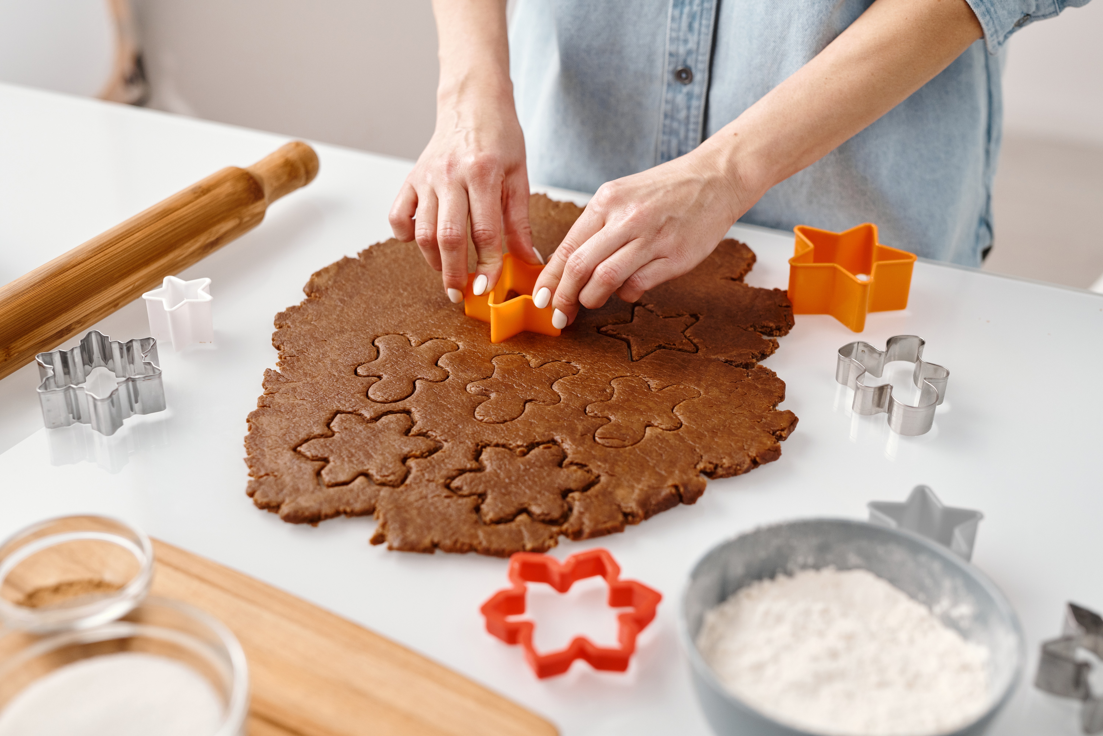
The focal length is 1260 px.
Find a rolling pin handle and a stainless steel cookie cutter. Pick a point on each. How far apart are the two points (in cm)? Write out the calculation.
Rolling pin handle: at (285, 170), depth ≈ 99.2 cm
Stainless steel cookie cutter: at (99, 397), depth ≈ 73.4 cm
Offset in the image plane ≈ 18.1 cm
Depth offset = 99.2 - 73.4 = 25.8 cm
Total distance = √(offset in the image plane² + depth offset²) = √(18.1² + 25.8²) = 31.5 cm
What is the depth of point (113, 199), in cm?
103.6
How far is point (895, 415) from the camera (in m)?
0.751
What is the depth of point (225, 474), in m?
0.716
